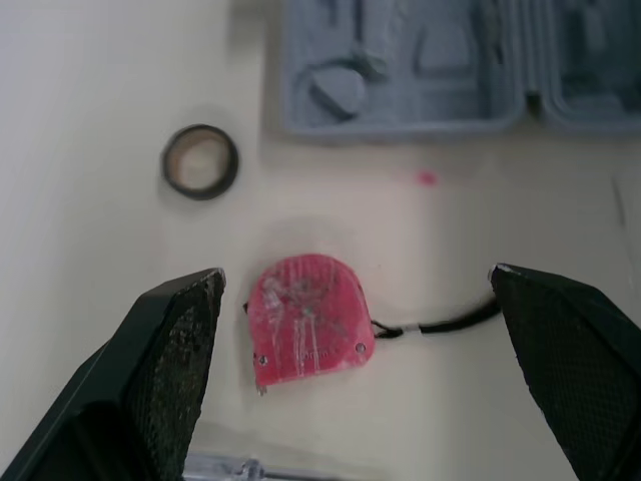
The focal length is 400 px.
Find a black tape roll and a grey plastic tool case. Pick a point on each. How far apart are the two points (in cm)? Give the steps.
Black tape roll: at (185, 139), depth: about 21.2 cm
Grey plastic tool case: at (377, 69), depth: about 19.5 cm
Offset across the image: about 10.5 cm
Depth offset = 21.2 - 19.5 = 1.7 cm
Total distance = sqrt(offset across the image^2 + depth offset^2) = sqrt(10.5^2 + 1.7^2) = 10.6 cm
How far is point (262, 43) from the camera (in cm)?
21.9
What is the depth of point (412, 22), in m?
0.201
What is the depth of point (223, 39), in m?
0.224
